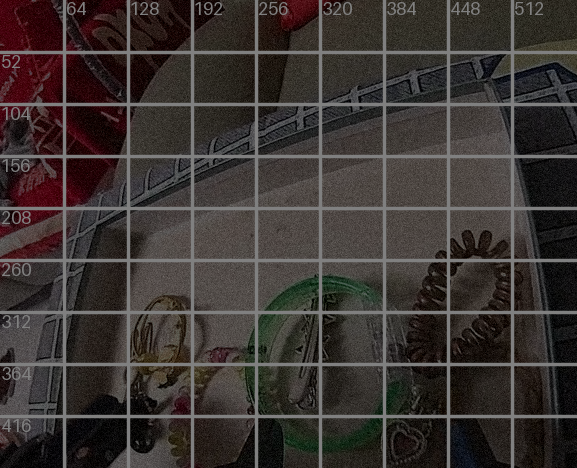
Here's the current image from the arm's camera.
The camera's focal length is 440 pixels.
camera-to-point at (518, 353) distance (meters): 0.141
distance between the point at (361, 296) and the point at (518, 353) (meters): 0.069
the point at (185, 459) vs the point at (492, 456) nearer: point at (492, 456)
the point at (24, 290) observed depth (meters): 1.494
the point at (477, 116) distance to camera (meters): 0.188
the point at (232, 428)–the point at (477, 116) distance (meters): 0.192
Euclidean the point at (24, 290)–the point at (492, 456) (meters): 1.791
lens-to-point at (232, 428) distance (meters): 0.199
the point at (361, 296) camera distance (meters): 0.180
